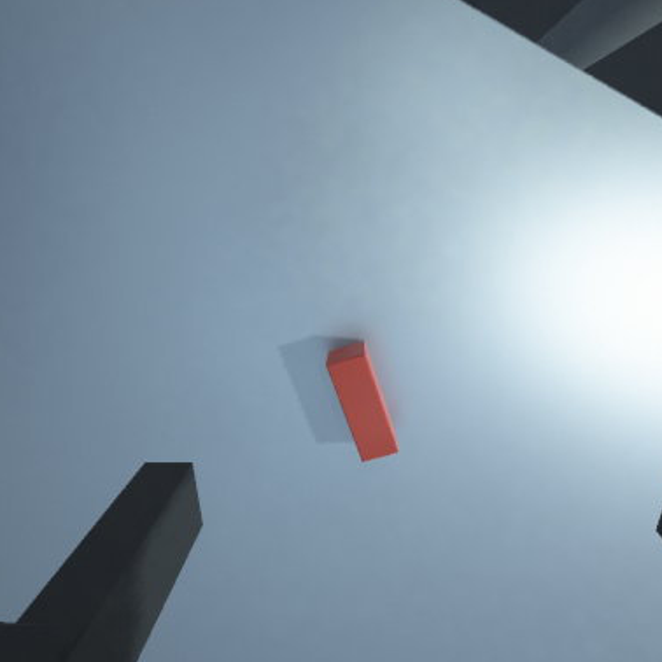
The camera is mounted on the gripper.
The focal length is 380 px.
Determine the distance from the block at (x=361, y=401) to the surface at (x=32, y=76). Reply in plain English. A string stretched from the block at (x=361, y=401) to the surface at (x=32, y=76) would measure 315 mm.
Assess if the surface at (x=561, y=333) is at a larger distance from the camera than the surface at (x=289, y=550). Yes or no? no
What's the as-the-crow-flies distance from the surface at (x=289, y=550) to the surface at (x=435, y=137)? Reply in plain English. The real-world distance between the surface at (x=289, y=550) and the surface at (x=435, y=137) is approximately 379 mm.
